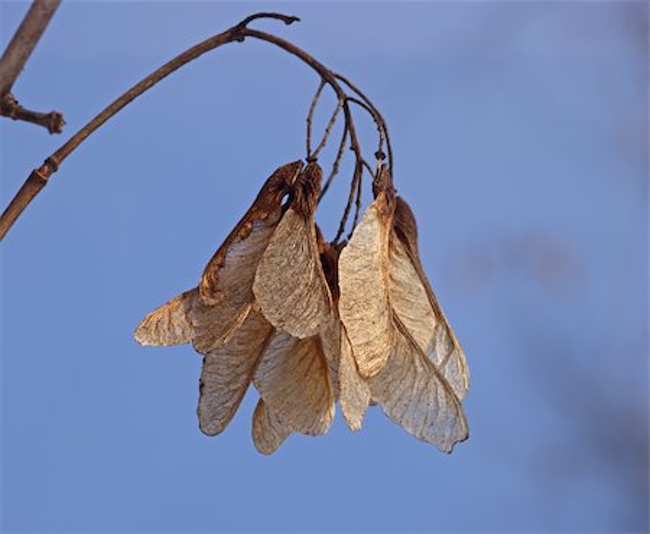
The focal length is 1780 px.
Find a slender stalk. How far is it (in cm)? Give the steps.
Location: (335, 163)
Edge pixels: (319, 201), (347, 126)
Span in the image = √((347 − 319)² + (201 − 126)²) = 80 px
True span ≈ 1.2 cm
Distance from the camera = focal length × true span / span in the image = 1780 × 1.2 / 80 = 26.7 cm
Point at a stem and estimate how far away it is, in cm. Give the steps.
Location: (374, 114)
Edge pixels: (341, 74), (392, 173)
Span in the image = √((392 − 341)² + (173 − 74)²) = 111 px
True span ≈ 1.6 cm
Distance from the camera = focal length × true span / span in the image = 1780 × 1.6 / 111 = 25.7 cm
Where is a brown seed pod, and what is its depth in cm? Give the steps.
Location: (397, 326)
Edge pixels: (374, 185), (429, 442)
Span in the image = √((429 − 374)² + (442 − 185)²) = 263 px
True span ≈ 3.7 cm
Distance from the camera = focal length × true span / span in the image = 1780 × 3.7 / 263 = 25.0 cm
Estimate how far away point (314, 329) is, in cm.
24.3
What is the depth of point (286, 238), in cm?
24.9
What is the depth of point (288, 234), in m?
0.249
